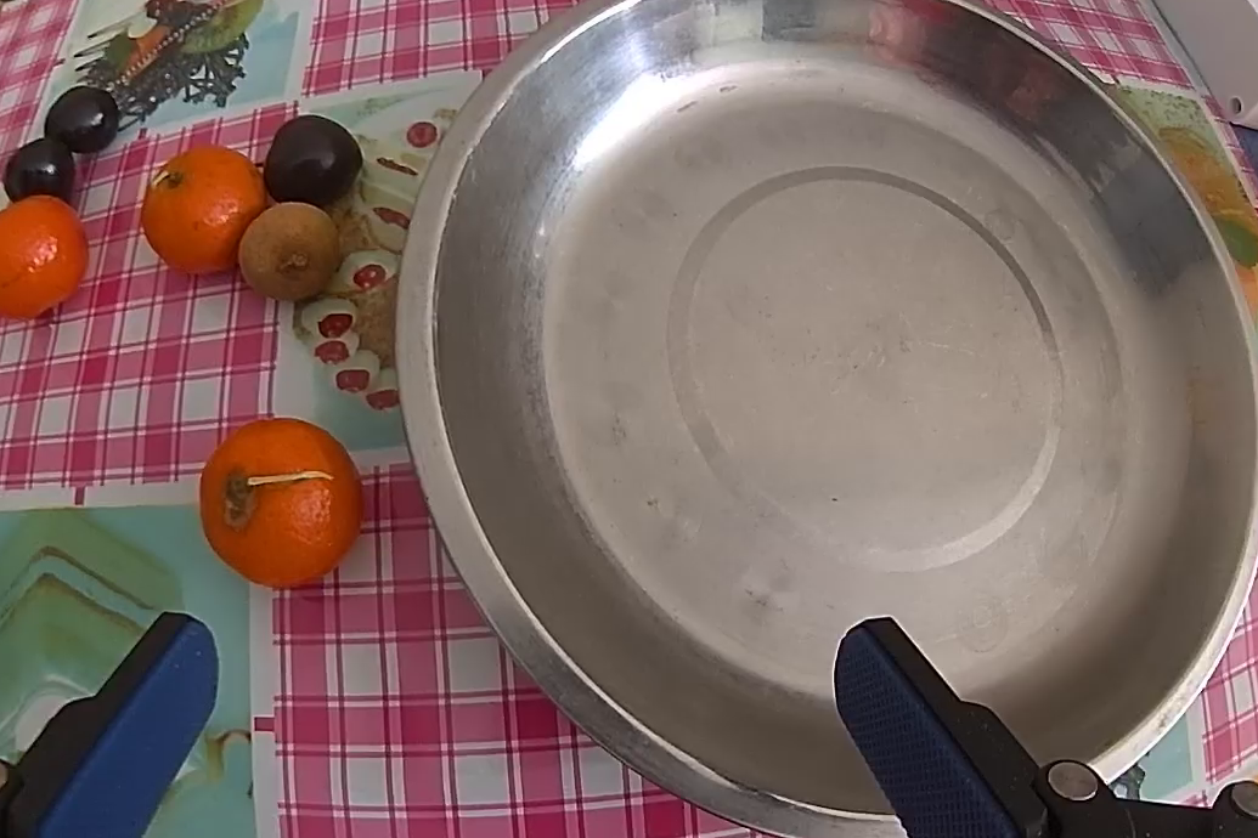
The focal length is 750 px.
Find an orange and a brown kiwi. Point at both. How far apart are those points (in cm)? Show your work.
Orange: pixel (278, 486), depth ≈ 14.7 cm
Brown kiwi: pixel (293, 250), depth ≈ 17.9 cm
Offset across the image ≈ 5.6 cm
Depth offset = 17.9 - 14.7 = 3.2 cm
Total distance = √(offset across the image² + depth offset²) = √(5.6² + 3.2²) = 6.4 cm
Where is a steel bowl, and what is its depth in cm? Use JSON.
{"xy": [806, 310], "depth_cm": 18.3}
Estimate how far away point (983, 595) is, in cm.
15.4
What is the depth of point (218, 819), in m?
0.149
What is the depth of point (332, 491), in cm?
15.1
